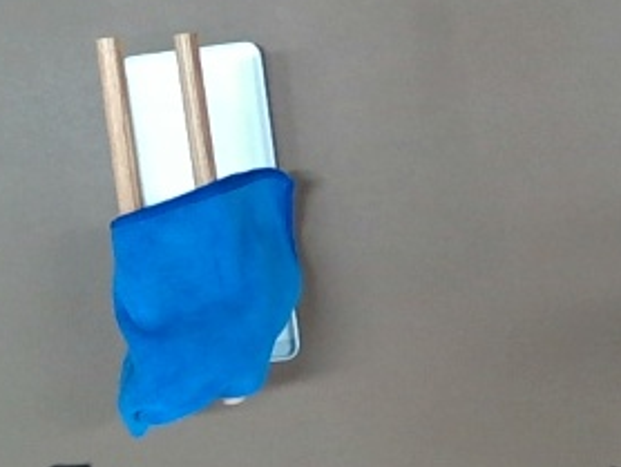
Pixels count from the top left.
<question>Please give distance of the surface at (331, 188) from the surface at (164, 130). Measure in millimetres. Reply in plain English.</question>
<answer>134 mm</answer>
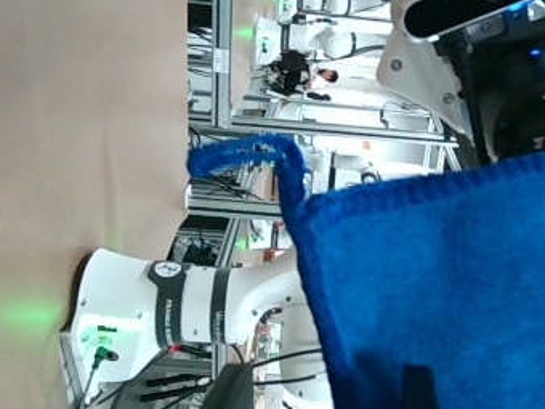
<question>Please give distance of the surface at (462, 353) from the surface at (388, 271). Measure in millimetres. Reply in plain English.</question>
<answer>28 mm</answer>
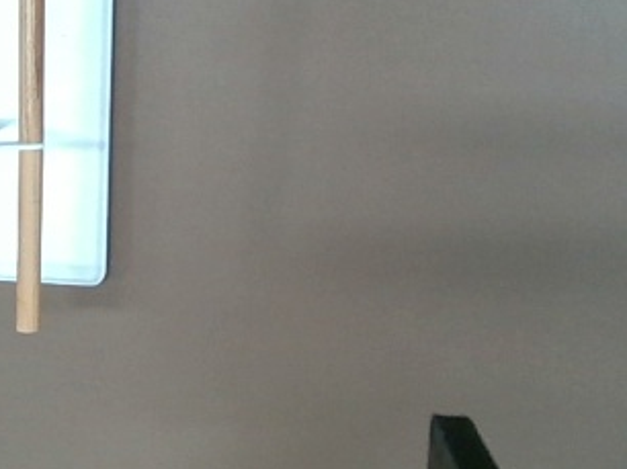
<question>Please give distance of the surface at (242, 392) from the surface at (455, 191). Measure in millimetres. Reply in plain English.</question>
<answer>224 mm</answer>
